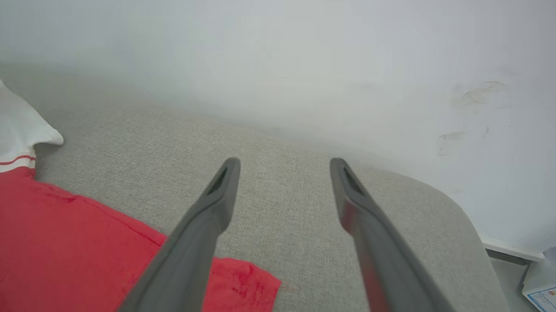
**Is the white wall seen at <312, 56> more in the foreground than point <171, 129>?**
No

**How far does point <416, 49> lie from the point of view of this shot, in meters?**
Seen from the camera, point <416, 49> lies at a depth of 0.365 meters.

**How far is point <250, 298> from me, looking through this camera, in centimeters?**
From the lens, point <250, 298> is about 19.9 centimeters away.

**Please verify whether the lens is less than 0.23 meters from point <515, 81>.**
No

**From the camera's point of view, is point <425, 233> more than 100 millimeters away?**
Yes

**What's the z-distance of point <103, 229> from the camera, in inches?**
The z-distance from the camera to point <103, 229> is 8.5 inches.

